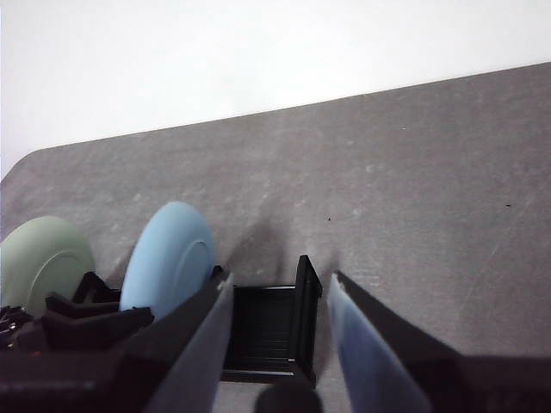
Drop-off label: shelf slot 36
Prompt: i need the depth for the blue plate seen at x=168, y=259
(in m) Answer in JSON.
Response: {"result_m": 0.349}

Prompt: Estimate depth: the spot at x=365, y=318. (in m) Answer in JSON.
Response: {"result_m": 0.094}

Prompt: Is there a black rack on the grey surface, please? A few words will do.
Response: Yes, there is.

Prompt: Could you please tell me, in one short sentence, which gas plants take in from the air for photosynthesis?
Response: Plants take in carbon dioxide for photosynthesis.

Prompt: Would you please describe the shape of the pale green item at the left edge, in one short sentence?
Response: It looks round, like a shallow disc.

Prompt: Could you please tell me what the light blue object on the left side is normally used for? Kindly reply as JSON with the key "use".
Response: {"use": "serving or holding food"}

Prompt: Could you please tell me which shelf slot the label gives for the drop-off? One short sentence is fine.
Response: The label gives shelf slot 36.

